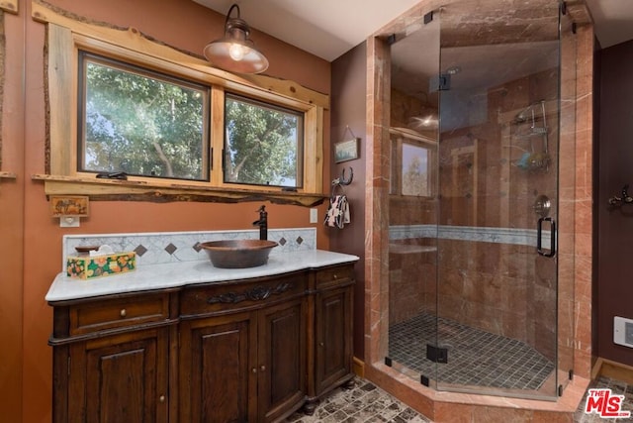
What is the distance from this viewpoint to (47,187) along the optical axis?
1.37 metres

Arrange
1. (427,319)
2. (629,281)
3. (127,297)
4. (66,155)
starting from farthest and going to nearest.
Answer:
1. (427,319)
2. (629,281)
3. (66,155)
4. (127,297)

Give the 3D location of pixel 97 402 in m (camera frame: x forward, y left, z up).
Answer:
(1.06, 0.84, -0.73)

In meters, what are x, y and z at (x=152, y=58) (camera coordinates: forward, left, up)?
(1.67, 0.99, 0.92)

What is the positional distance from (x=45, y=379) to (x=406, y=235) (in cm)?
289

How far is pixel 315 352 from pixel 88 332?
1171mm

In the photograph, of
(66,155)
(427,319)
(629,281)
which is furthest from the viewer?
(427,319)

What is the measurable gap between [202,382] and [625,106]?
3421 mm

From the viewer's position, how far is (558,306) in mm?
2090

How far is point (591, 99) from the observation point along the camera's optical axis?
195cm

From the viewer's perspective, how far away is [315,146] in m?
2.42

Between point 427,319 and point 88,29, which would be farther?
point 427,319

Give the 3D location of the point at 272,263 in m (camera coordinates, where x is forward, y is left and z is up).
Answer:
(1.74, 0.28, -0.32)

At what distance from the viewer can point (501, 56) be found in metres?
2.39

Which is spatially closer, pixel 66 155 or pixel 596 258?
pixel 66 155

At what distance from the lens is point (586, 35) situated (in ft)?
6.44

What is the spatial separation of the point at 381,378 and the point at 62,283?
1972mm

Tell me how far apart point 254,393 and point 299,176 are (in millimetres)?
1623

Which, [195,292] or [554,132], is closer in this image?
[195,292]

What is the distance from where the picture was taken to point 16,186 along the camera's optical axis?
1318 millimetres

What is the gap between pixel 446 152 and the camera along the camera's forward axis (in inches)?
116

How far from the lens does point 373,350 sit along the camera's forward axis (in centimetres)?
211

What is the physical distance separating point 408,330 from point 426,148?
1.94m
